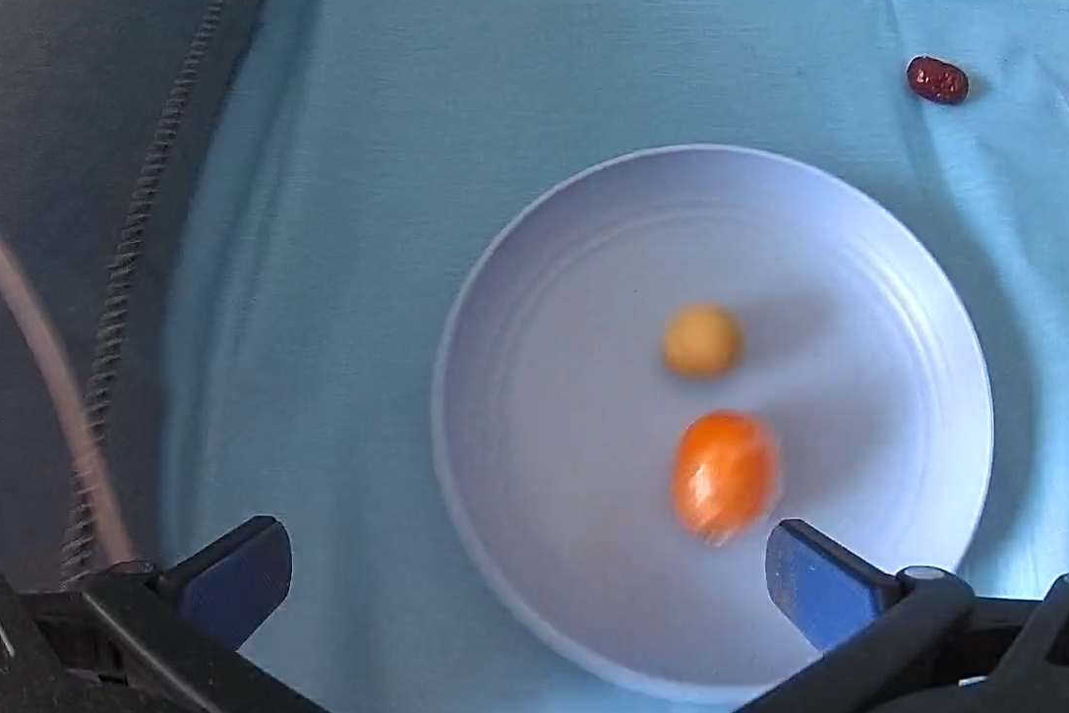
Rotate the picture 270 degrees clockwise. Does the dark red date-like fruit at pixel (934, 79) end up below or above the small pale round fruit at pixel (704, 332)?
above

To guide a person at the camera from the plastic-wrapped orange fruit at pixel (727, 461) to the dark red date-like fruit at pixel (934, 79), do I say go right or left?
right

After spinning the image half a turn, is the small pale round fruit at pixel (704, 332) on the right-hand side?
no

